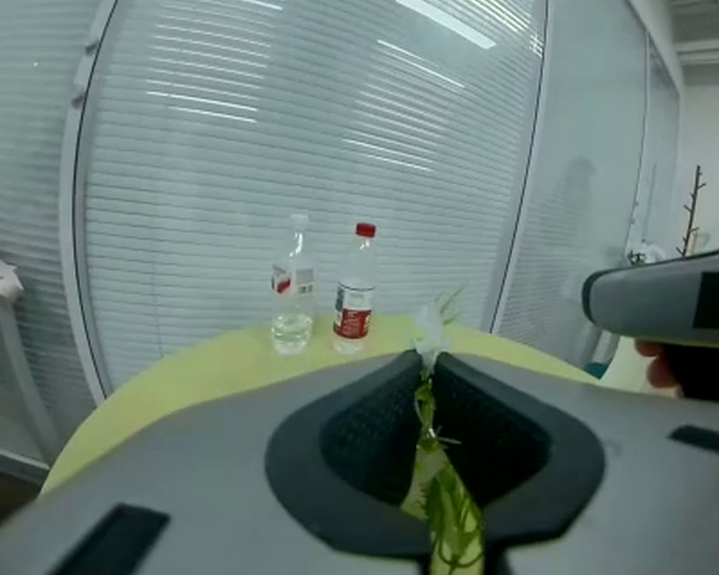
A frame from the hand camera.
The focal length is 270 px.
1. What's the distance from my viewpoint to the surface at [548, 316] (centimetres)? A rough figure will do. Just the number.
97
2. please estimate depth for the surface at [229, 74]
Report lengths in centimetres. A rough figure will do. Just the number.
40
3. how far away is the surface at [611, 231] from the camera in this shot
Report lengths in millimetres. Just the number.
964
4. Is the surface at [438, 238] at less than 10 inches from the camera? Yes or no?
No
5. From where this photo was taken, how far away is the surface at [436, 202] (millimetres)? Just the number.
631
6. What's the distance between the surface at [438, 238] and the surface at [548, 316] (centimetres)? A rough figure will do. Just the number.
69
